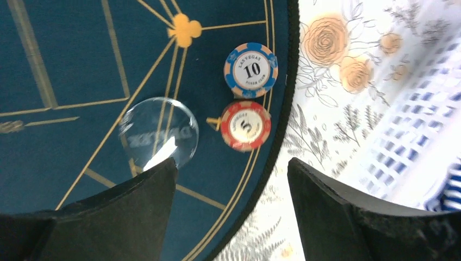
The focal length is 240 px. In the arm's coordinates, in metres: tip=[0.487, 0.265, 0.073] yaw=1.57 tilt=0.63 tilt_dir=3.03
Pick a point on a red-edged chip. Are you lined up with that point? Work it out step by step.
Red-edged chip: pixel (245, 118)
Going straight down, the gripper lands at: (227, 142)
Offset right in the image ≈ 0.014 m
Offset up in the image ≈ 0.020 m
Image right, in the arm's axes = (cos(yaw), sin(yaw)) = (cos(1.57), sin(1.57)) = (0.001, 1.000)
Image up, in the arm's axes = (-sin(yaw), cos(yaw)) = (-1.000, 0.001)
Move = offset right × image right + offset up × image up = 0.014 × (0.001, 1.000) + 0.020 × (-1.000, 0.001) = (-0.020, 0.014) m
Target = tip + move = (0.487, 0.265) + (-0.020, 0.014) = (0.467, 0.279) m
Length of the move = √((-0.020)² + 0.014²) = 0.024 m
Lined up (within 0.02 m)? 0.024 ≥ 0.02, so no
